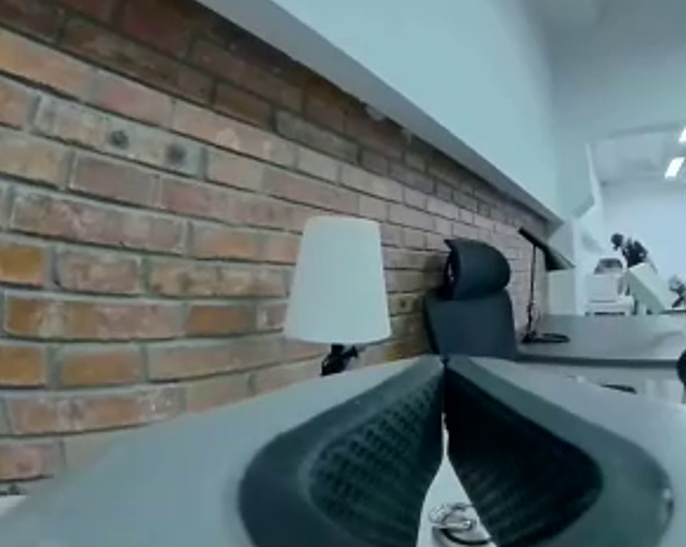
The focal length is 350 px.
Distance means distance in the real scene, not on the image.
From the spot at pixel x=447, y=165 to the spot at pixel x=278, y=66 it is 28.6 inches.
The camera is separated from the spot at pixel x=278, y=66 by 24.2 inches.
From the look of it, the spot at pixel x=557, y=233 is 94.1 inches from the camera.
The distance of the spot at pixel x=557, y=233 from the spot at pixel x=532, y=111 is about 45.8 inches.
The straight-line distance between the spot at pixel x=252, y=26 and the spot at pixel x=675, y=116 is 114.1 inches.
